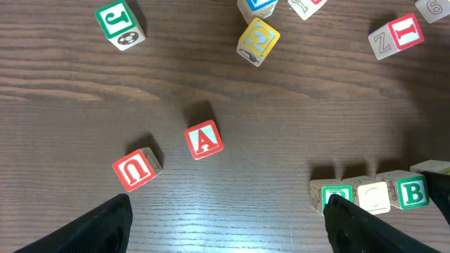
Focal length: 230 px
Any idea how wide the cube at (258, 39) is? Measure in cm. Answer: 3.0 cm
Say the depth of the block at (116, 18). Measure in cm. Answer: 21.1 cm
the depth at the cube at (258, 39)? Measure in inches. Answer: 8.5 in
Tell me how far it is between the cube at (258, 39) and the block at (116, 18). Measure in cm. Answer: 13.4 cm
